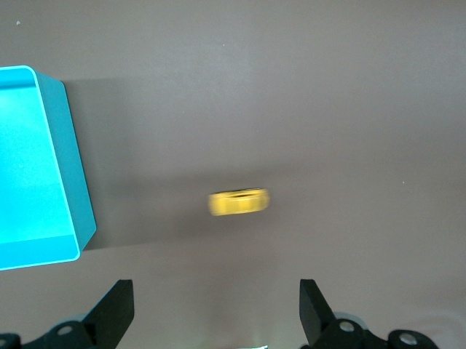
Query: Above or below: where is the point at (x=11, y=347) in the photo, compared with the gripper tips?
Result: below
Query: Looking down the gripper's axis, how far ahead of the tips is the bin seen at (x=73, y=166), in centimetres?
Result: 33.4
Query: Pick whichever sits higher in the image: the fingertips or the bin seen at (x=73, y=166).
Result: the bin seen at (x=73, y=166)
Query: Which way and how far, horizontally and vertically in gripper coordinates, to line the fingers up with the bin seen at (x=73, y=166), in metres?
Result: left by 0.274; up by 0.052
